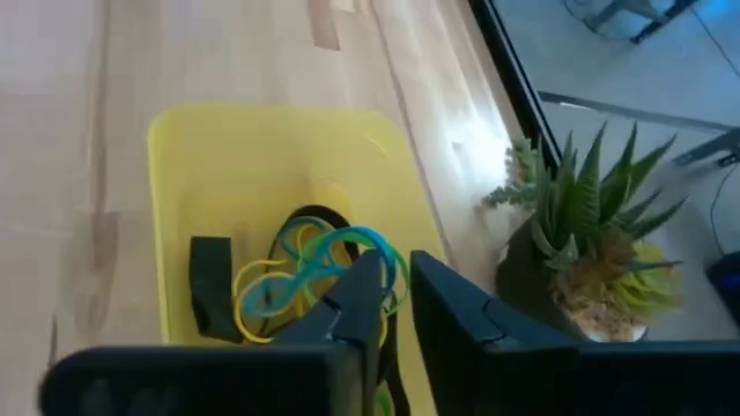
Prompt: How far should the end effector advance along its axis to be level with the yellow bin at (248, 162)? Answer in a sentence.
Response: That'd be 4.3 inches.

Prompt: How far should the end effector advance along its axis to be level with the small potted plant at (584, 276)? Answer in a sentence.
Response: That'd be 3.2 inches.

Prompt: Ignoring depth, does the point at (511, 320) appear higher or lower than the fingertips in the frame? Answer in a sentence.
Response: In the frame, the point at (511, 320) appears lower than the fingertips.

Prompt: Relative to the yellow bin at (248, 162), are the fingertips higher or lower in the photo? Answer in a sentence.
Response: In the photo, the fingertips appear lower than the yellow bin at (248, 162).

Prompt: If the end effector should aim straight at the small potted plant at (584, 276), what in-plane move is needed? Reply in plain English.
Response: Needs 4.2 inches to the right and 2.0 inches down to point at the small potted plant at (584, 276).

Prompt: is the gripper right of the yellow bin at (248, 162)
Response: Yes

